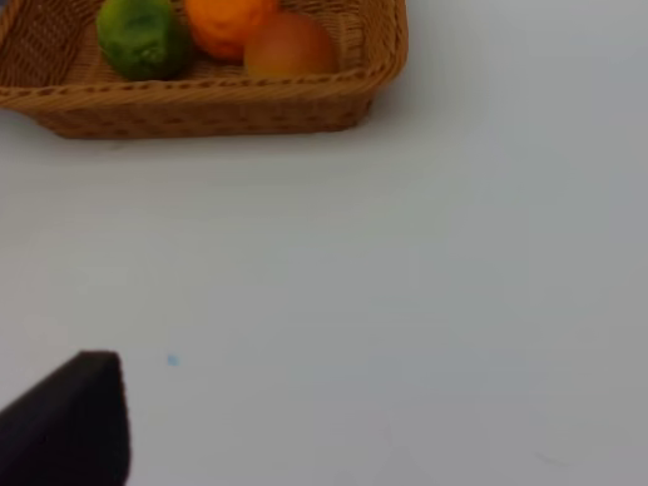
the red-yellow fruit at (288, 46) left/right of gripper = left
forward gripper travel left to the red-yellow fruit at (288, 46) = 41.8 cm
